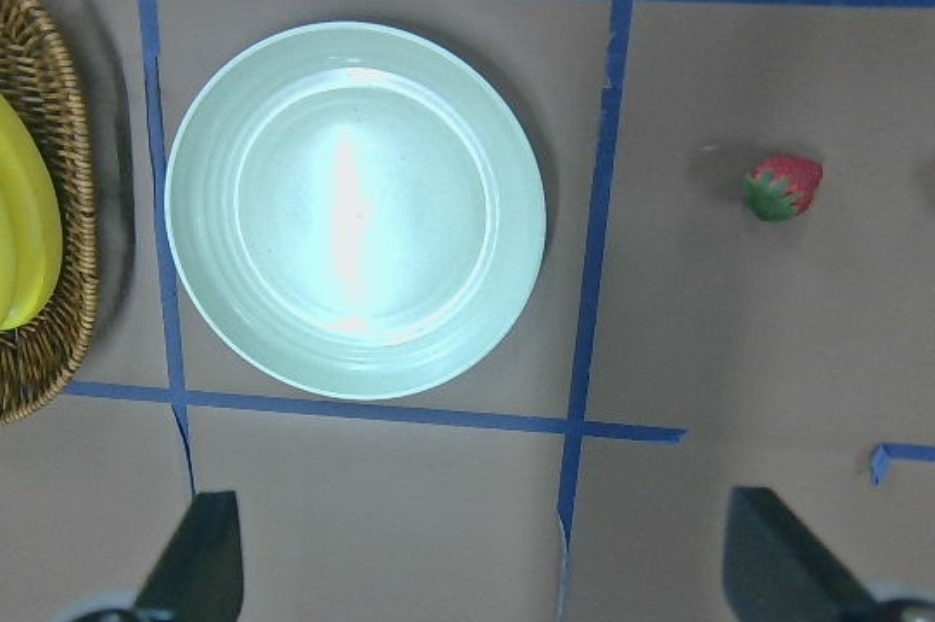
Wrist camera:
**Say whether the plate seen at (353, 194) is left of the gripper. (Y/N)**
Y.

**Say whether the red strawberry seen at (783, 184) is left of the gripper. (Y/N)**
N.

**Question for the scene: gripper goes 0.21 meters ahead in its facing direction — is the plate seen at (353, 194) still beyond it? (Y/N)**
Y.

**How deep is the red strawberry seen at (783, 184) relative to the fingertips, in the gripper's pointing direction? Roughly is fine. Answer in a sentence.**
The remaining forward travel before the fingers are even with the red strawberry seen at (783, 184) is 24 centimeters.

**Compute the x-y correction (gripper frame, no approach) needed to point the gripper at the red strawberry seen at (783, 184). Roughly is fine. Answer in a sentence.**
In the gripper's frame, pointing the fingers straight at the red strawberry seen at (783, 184) calls for a shift of 15 centimeters right and 5 centimeters up.

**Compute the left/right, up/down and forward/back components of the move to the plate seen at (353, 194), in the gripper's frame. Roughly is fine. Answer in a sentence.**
The hand-frame displacement from the fingertips to the plate seen at (353, 194) is 5 centimeters left, 4 centimeters up and 28 centimeters forward.

